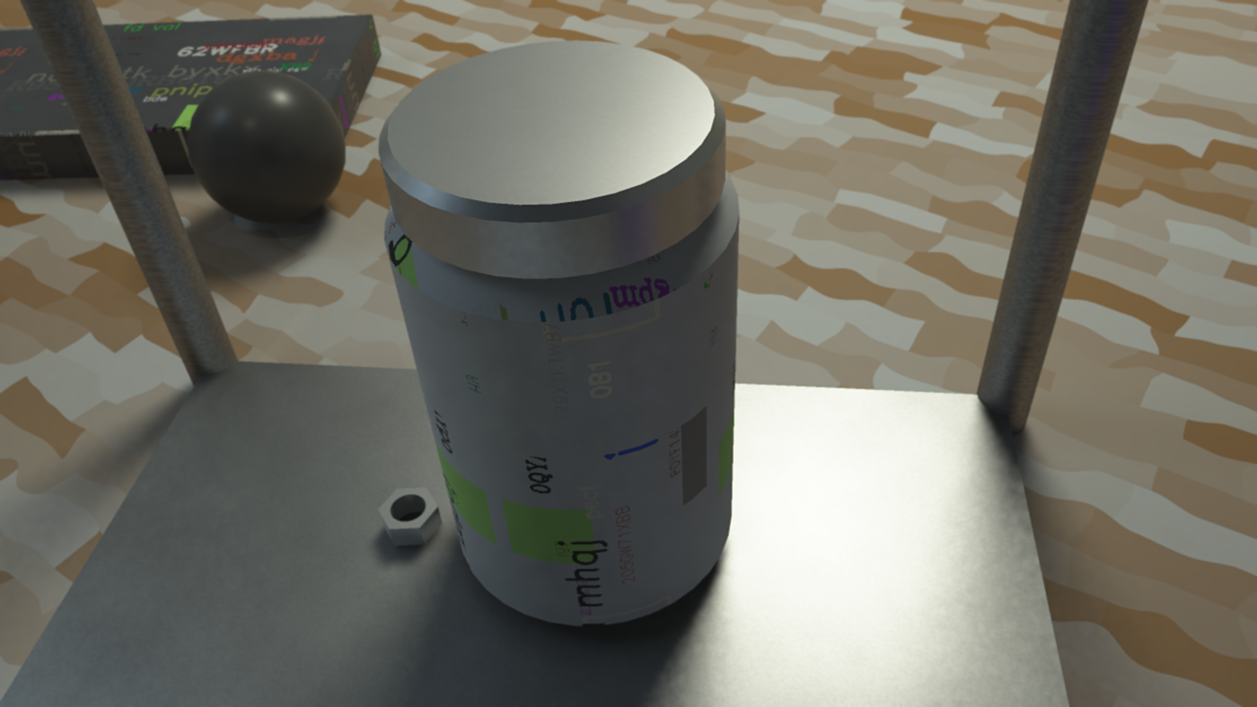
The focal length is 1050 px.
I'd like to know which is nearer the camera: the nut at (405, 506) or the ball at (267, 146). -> The nut.
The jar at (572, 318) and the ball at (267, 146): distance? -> 21.5 cm.
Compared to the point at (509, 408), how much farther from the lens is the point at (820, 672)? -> 3.8 cm.
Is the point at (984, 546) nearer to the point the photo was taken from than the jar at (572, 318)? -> No.
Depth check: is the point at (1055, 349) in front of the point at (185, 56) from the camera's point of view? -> Yes.
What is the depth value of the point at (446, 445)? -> 21.1 cm.
